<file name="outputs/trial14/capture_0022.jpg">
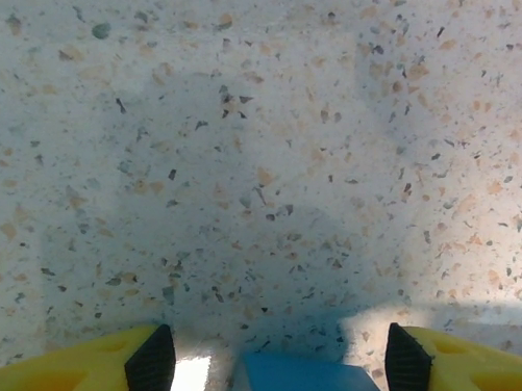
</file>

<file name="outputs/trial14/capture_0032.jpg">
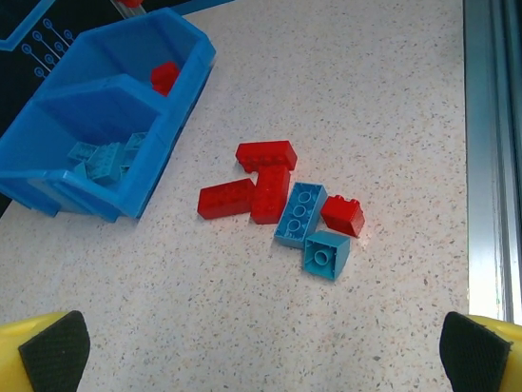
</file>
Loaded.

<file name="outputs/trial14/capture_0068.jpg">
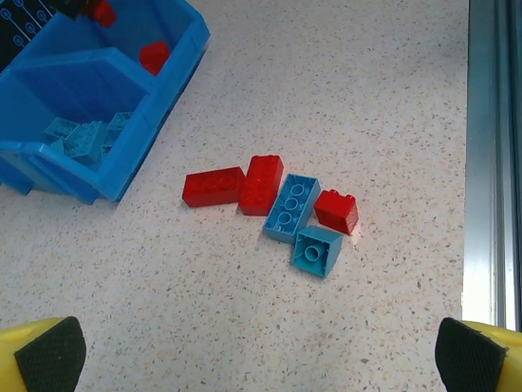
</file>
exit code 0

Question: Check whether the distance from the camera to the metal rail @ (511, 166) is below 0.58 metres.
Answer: Yep

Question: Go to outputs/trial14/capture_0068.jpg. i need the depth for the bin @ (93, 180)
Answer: 0.398 metres

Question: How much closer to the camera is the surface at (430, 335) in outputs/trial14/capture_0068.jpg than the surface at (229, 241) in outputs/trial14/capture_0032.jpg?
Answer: 0.137 metres

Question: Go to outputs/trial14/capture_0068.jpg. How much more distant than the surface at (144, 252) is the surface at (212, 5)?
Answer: 0.275 metres

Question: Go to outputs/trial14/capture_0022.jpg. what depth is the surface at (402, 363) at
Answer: 0.081 metres

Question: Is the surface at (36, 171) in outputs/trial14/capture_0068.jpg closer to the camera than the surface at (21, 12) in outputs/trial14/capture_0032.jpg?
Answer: Yep

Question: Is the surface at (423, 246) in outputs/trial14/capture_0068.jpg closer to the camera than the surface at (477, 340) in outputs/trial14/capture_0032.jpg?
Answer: Nope

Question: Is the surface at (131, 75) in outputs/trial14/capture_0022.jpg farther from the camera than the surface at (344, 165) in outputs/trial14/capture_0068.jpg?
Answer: Nope

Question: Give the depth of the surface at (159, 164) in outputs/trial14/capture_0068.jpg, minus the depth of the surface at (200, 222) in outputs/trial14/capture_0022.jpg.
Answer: 0.380 metres

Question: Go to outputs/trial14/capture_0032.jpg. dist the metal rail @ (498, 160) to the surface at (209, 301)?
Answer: 0.308 metres

